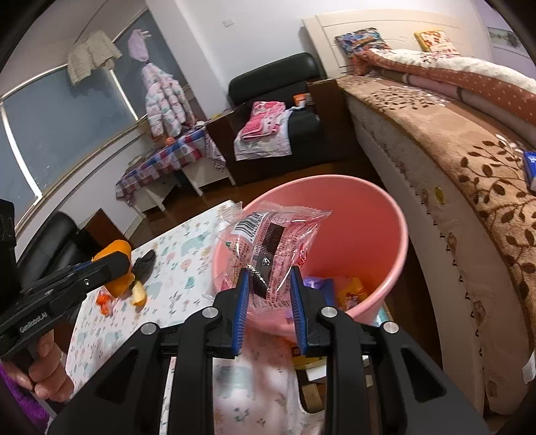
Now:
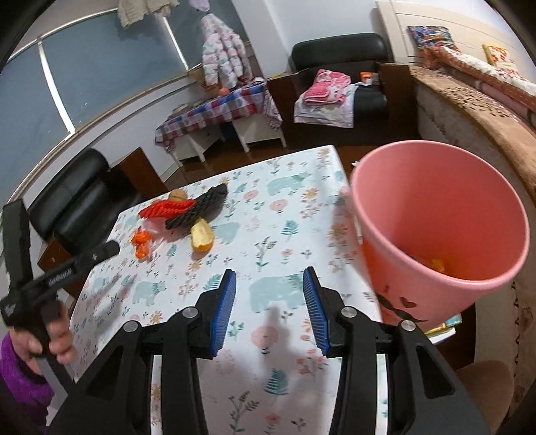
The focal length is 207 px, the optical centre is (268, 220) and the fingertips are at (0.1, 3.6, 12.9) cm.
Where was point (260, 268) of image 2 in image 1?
[171, 315]
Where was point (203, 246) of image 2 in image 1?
[138, 303]
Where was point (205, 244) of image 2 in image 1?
[139, 301]
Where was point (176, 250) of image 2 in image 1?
[126, 306]
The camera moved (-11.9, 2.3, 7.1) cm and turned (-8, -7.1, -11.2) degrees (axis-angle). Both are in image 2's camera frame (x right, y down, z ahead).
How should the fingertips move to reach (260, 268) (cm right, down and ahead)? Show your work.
In image 1: (171, 315)
Lens distortion: too large to triangulate
Depth: about 21.1 cm
Right of the camera = (x - centre x) * depth / focal length = (260 - 268) * 21.1 / 207 = -0.8 cm
Down from the camera = (y - centre y) * depth / focal length = (268 - 220) * 21.1 / 207 = 4.9 cm
From the fingertips = (right, down, depth) - fingertips = (-0.8, 4.9, 21.1) - (0.1, 3.6, 12.9) = (-0.9, 1.3, 8.2) cm
Would closing now pinch that exact spot? no
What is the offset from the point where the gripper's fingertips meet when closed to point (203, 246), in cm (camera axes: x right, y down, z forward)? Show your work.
In image 1: (138, 303)
Lens distortion: too large to triangulate
Depth: about 23.8 cm
Right of the camera: about -7.8 cm
Down from the camera: about 3.2 cm
From the fingertips = (right, down, depth) - fingertips = (-7.8, 3.2, 23.8) - (0.1, 3.6, 12.9) = (-7.9, -0.4, 10.9) cm
Would closing now pinch that exact spot? no
